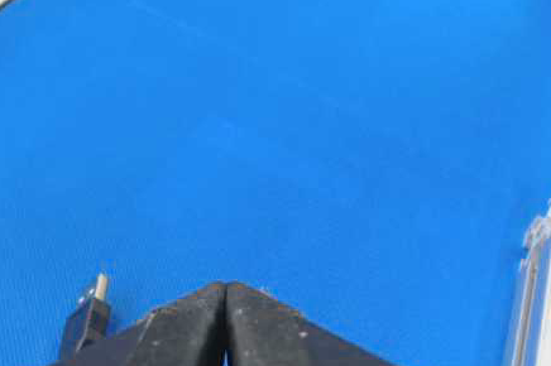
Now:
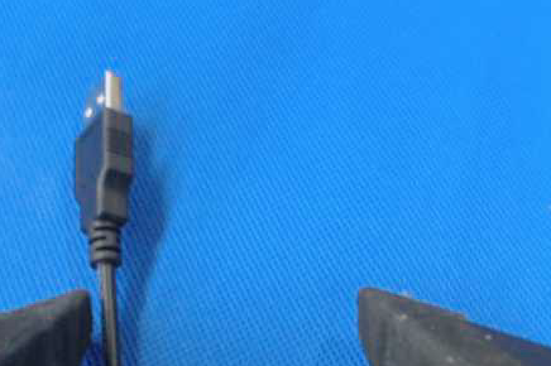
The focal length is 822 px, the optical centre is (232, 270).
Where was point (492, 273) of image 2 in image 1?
out of view
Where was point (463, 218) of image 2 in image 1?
out of view
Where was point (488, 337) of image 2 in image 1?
on the gripper
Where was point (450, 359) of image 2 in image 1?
on the gripper
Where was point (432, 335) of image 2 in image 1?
on the gripper
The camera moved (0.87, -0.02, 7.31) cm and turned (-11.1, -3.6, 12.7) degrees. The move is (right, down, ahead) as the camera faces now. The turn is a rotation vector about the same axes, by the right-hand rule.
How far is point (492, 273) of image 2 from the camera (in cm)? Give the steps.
Match in image 1: out of view, so can't triangulate
Estimated depth ≈ 18.0 cm
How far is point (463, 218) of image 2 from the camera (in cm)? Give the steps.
Match in image 1: out of view, so can't triangulate
Estimated depth ≈ 18.7 cm
